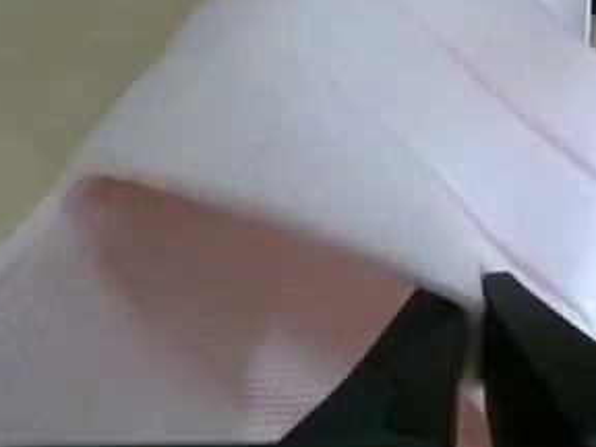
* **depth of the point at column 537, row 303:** 0.088 m
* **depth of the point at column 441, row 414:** 0.063 m
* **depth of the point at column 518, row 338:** 0.078 m
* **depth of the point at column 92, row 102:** 0.169 m
